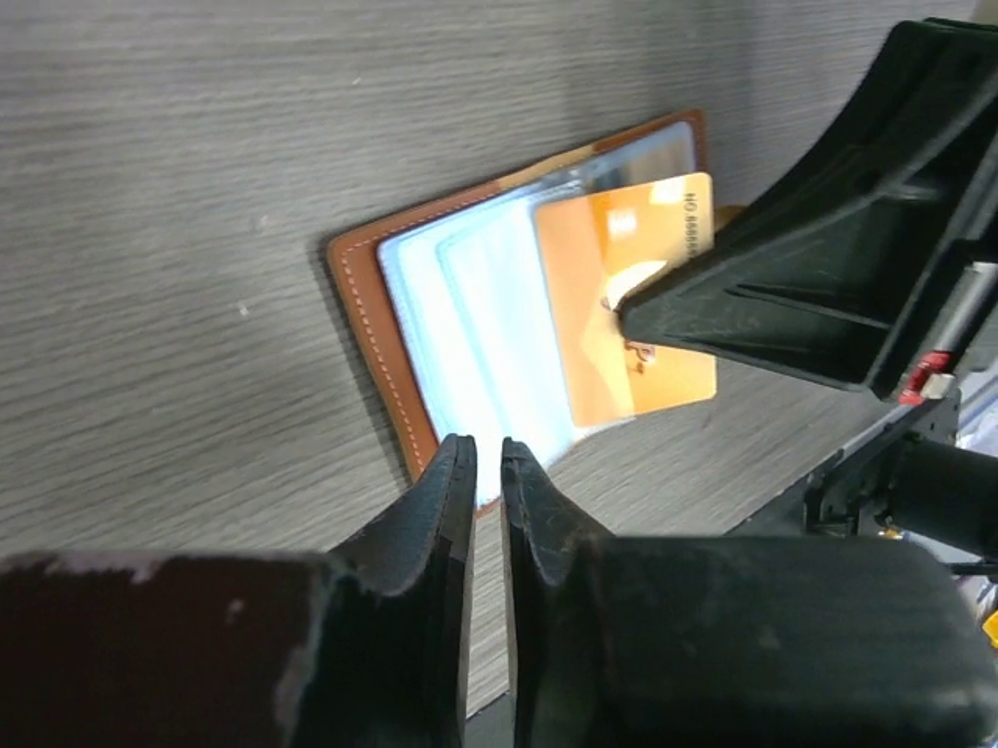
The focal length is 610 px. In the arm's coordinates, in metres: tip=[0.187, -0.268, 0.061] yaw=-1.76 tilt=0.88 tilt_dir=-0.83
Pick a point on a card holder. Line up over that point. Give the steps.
Card holder: at (351, 253)
Spot straight below the gripper: (402, 412)
Error right in the picture: about -0.014 m
Error up in the picture: about 0.047 m
Picture right, in the arm's axes = (cos(yaw), sin(yaw)) = (cos(-1.76), sin(-1.76)) = (-0.188, -0.982)
Picture up, in the arm's axes = (-sin(yaw), cos(yaw)) = (0.982, -0.188)
Move = error right * picture right + error up * picture up = -0.014 * (-0.188, -0.982) + 0.047 * (0.982, -0.188) = (0.049, 0.005) m
Target = tip + move = (0.187, -0.268) + (0.049, 0.005) = (0.236, -0.263) m
Distance to move = sqrt(0.049^2 + 0.005^2) = 0.049 m
Already lined up (within 0.02 m)? 0.049 >= 0.02, so no
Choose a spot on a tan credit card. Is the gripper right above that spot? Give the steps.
Tan credit card: at (612, 240)
Spot straight below the gripper: (402, 412)
Error right in the picture: about 0.067 m
Error up in the picture: about 0.052 m
Picture right, in the arm's axes = (cos(yaw), sin(yaw)) = (cos(-1.76), sin(-1.76)) = (-0.188, -0.982)
Picture up, in the arm's axes = (-sin(yaw), cos(yaw)) = (0.982, -0.188)
Move = error right * picture right + error up * picture up = 0.067 * (-0.188, -0.982) + 0.052 * (0.982, -0.188) = (0.038, -0.076) m
Target = tip + move = (0.187, -0.268) + (0.038, -0.076) = (0.225, -0.344) m
Distance to move = sqrt(0.038^2 + (-0.076)^2) = 0.085 m
Lined up (within 0.02 m)? 0.085 >= 0.02, so no
